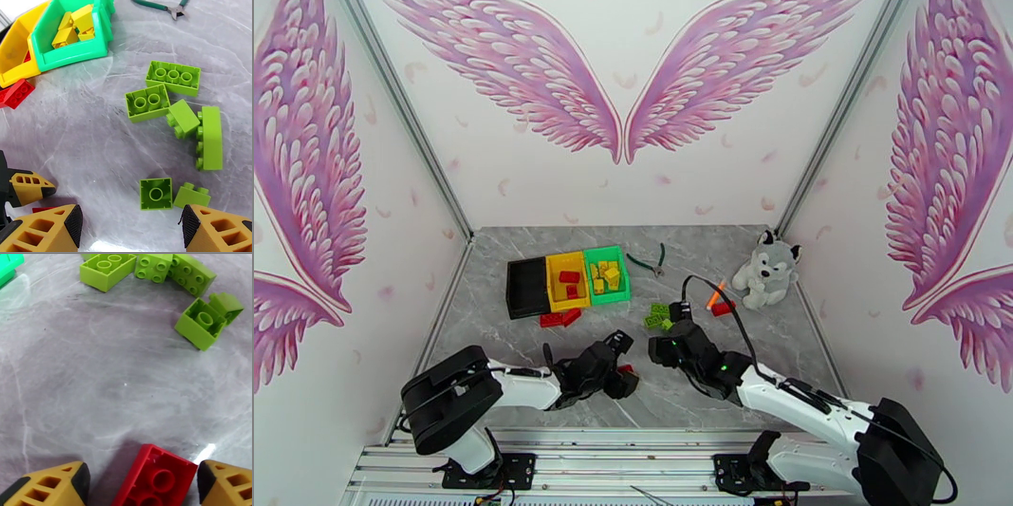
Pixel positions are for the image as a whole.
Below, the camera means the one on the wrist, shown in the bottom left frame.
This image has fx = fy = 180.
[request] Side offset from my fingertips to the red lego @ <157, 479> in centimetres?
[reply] Right 0.5 cm.
